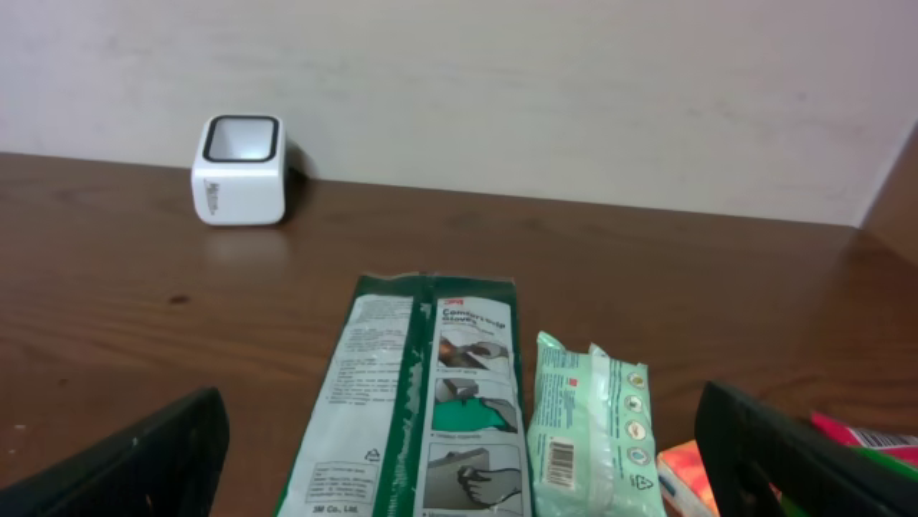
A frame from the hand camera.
(1) Relative to the gripper's current aim, how far over and up or down is the red packet (millimeters)? No need to be exact.
Solution: 251 mm right and 148 mm down.
(2) How far are the pincers' tips from the green pack (millimeters)? No need to be exact.
Solution: 196 mm.
(3) Compute the depth of the red packet in camera coordinates. (in millimeters) No need to be exact.
Solution: 285 mm.
